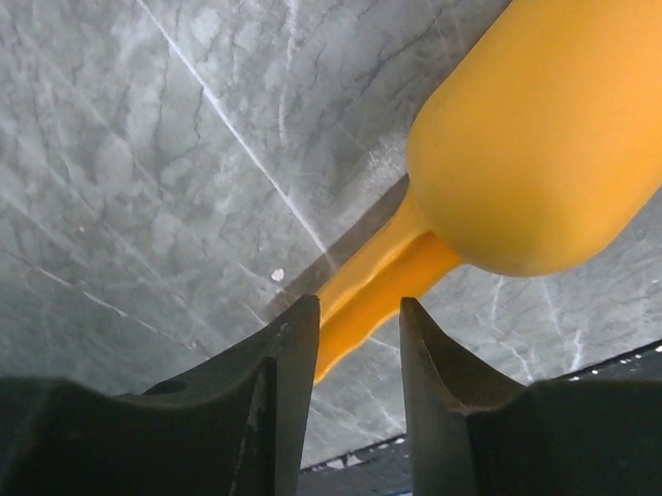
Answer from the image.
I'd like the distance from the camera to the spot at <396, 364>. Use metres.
0.223 m.
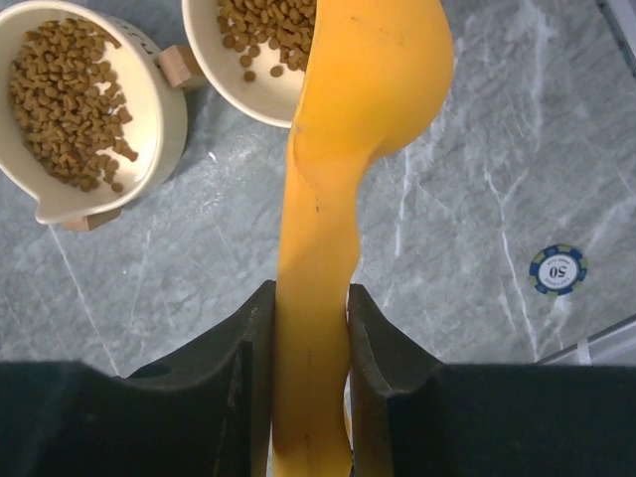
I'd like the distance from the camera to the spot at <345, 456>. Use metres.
0.108 m.
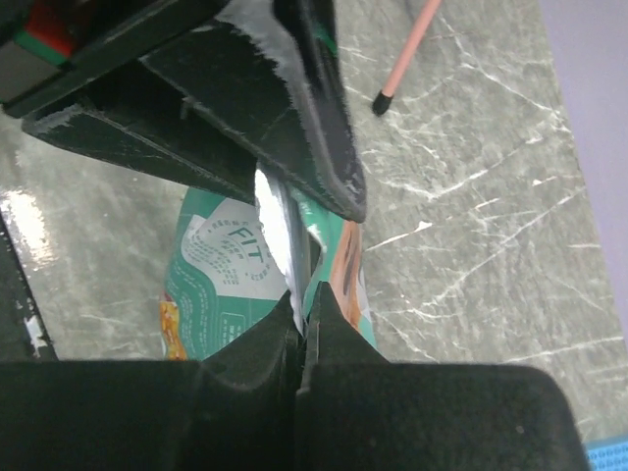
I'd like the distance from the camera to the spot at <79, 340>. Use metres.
0.409 m.
